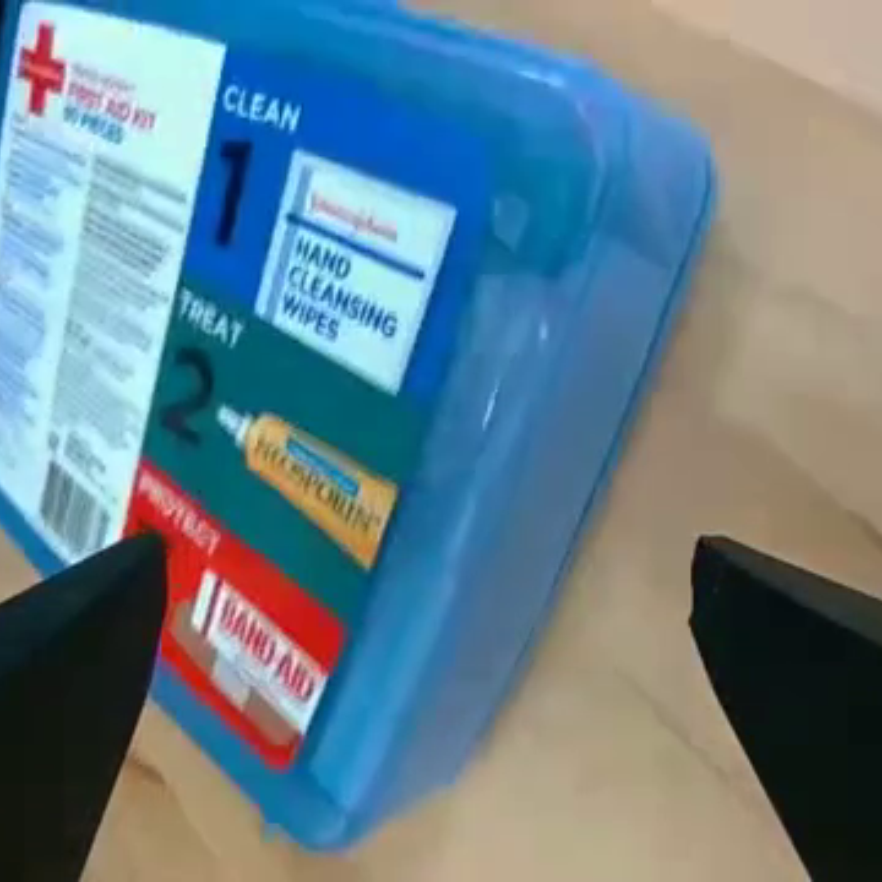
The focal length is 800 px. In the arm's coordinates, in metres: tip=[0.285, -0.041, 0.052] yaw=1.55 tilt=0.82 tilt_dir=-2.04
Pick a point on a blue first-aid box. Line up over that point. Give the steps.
Blue first-aid box: at (341, 192)
Spot straight below the gripper: (517, 563)
Gap right in the image ~ -0.019 m
Gap up in the image ~ 0.056 m
Image right, in the arm's axes = (cos(yaw), sin(yaw)) = (cos(1.55), sin(1.55)) = (0.021, 1.000)
Image up, in the arm's axes = (-sin(yaw), cos(yaw)) = (-1.000, 0.021)
Move = gap right * image right + gap up * image up = -0.019 * (0.021, 1.000) + 0.056 * (-1.000, 0.021) = (-0.056, -0.018) m
Goal = tip + move = (0.285, -0.041) + (-0.056, -0.018) = (0.229, -0.059) m
Distance to move = sqrt((-0.056)**2 + (-0.018)**2) = 0.059 m
Lined up already (within 0.02 m)? 0.059 >= 0.02, so no
